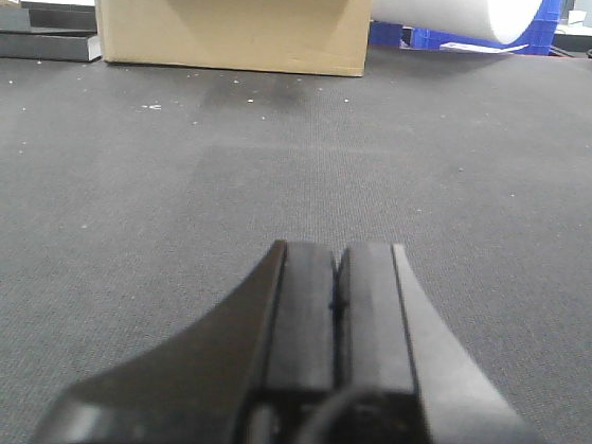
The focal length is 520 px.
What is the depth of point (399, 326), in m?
0.085
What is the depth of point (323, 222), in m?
0.438
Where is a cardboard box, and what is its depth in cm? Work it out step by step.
Location: (267, 3)
Edges: (96, 5), (371, 5)
Size in the image = 371 − 96 = 275 px
Physical size ≈ 44.3 cm
Distance = focal length × physical size / size in the image = 520 × 44.3 / 275 = 83.8 cm
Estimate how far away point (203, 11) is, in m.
0.861
